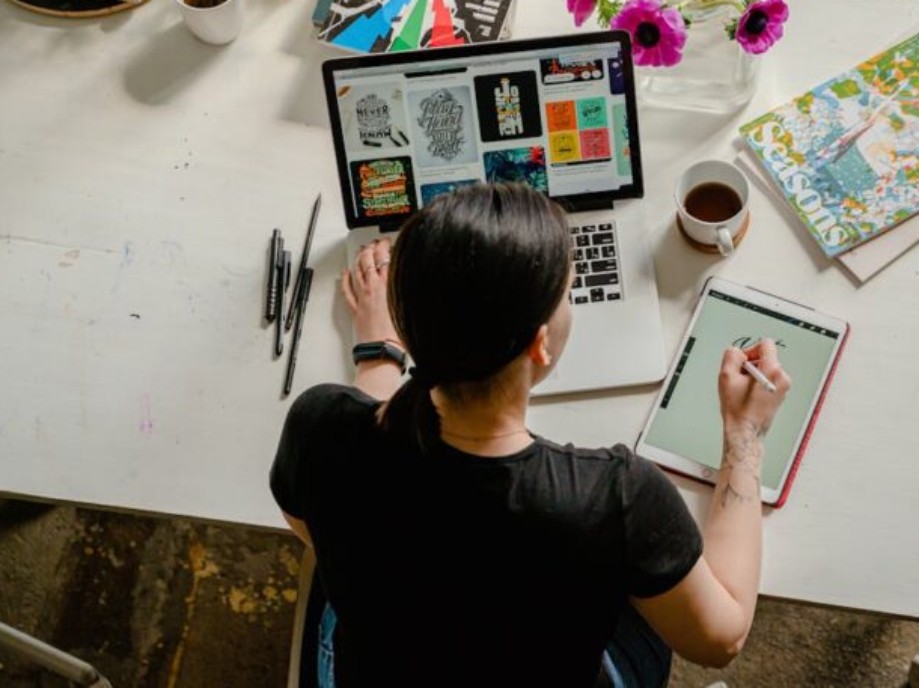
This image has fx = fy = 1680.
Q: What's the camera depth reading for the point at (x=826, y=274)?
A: roughly 5.9 feet
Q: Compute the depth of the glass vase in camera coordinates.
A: roughly 6.1 feet
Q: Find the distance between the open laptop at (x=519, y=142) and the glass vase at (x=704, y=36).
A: roughly 0.8 feet
